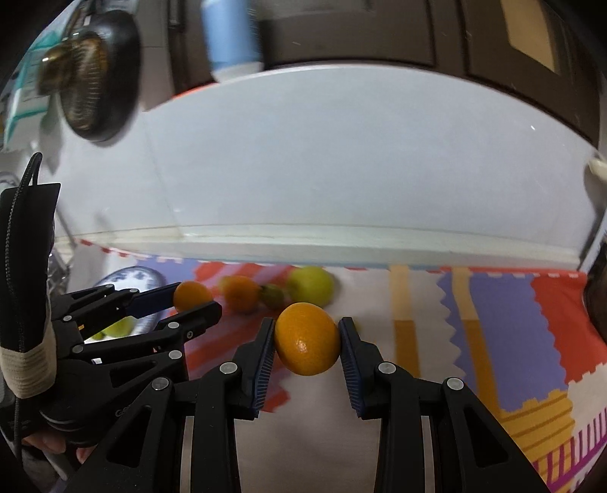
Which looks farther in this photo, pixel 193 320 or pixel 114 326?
pixel 114 326

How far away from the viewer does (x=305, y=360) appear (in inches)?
3.55

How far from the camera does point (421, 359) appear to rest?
0.188m

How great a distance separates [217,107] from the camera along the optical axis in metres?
0.212

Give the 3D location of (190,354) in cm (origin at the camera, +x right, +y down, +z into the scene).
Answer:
(-12.5, 11.6, 21.6)

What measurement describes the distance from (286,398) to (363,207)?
21.4 cm

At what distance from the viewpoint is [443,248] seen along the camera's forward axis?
0.831 feet

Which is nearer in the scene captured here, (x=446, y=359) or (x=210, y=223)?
(x=446, y=359)

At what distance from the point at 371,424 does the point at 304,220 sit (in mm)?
232

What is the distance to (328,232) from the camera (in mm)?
286

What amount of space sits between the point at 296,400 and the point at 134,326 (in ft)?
0.755

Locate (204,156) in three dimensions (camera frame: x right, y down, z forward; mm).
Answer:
(-120, -110, 252)

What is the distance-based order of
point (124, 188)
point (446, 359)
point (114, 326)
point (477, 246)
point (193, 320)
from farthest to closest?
point (124, 188)
point (477, 246)
point (114, 326)
point (446, 359)
point (193, 320)

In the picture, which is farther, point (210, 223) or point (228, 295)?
point (210, 223)

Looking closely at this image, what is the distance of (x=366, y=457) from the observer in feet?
0.401

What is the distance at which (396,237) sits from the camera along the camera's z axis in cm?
26.9

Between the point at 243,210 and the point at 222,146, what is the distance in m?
0.088

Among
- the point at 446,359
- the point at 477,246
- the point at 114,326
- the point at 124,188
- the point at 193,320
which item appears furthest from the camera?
the point at 124,188

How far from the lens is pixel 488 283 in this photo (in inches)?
9.32

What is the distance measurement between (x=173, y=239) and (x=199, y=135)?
6.96 inches

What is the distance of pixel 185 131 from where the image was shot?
0.765 ft

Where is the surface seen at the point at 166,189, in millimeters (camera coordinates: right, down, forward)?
(-197, -85, 290)

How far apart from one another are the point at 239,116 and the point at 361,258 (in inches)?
8.55
